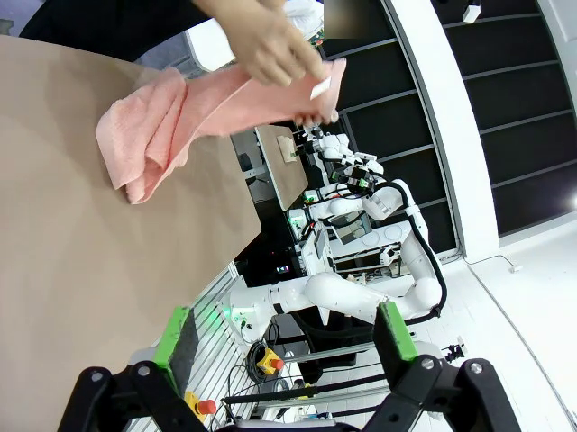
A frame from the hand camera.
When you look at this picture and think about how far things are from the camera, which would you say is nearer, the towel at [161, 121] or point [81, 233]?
point [81, 233]
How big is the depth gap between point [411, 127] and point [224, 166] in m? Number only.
2.88
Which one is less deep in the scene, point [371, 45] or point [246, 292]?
point [246, 292]
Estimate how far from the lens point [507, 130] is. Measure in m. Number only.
3.41
